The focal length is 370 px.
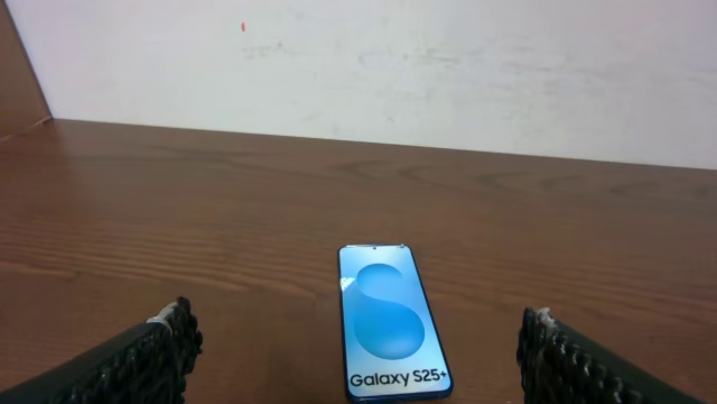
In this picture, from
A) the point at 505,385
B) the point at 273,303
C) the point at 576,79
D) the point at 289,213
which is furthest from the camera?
the point at 576,79

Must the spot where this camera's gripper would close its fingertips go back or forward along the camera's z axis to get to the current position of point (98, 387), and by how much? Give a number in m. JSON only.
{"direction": "back", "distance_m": 0.030}

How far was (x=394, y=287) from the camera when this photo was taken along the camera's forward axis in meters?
0.323

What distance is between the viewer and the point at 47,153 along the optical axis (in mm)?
521

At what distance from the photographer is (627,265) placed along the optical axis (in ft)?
1.258

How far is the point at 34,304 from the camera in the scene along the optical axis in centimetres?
29.5

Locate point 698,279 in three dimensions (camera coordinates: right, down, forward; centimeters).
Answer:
(34.5, 7.9, 36.9)

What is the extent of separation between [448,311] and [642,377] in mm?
262

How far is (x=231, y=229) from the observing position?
0.396m

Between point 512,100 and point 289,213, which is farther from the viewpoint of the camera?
point 512,100

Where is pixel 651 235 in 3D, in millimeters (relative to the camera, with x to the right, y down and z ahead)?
(349, 39, 433)

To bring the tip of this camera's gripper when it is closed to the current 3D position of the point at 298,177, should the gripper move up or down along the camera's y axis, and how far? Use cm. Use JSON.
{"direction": "up", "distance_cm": 6.7}

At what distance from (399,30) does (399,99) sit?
9.9 centimetres

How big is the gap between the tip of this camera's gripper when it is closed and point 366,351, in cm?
18.9

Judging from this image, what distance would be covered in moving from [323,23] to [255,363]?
1.505 feet

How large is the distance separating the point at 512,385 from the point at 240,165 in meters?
0.427

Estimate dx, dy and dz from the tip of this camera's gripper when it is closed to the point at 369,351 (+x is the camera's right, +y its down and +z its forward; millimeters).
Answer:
(7, 76, 173)

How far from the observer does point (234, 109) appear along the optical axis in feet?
1.962

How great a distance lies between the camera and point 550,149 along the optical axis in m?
0.605

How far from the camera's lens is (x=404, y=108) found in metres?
0.581

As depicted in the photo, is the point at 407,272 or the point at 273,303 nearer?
the point at 273,303

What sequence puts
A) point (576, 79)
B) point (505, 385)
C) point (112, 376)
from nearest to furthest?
point (112, 376) → point (505, 385) → point (576, 79)

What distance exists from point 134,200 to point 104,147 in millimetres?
183

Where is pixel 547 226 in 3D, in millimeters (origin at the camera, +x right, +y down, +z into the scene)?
(223, 28, 436)

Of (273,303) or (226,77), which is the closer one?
(273,303)

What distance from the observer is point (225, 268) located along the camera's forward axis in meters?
0.343

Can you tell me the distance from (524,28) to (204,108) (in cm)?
50.9
